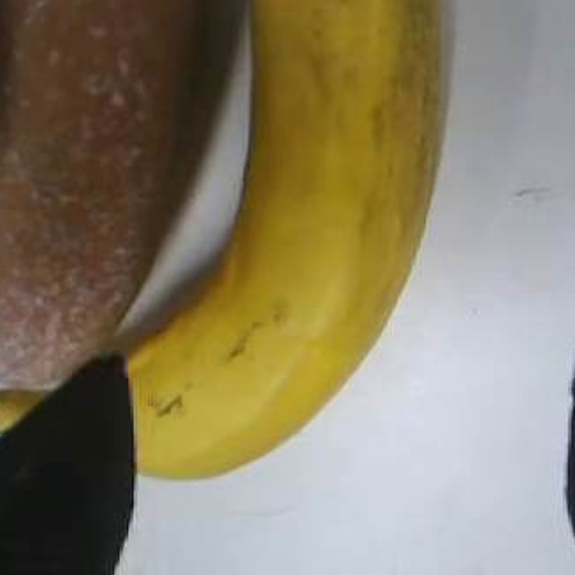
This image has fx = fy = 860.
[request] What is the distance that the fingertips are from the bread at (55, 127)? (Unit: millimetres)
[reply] 85 millimetres
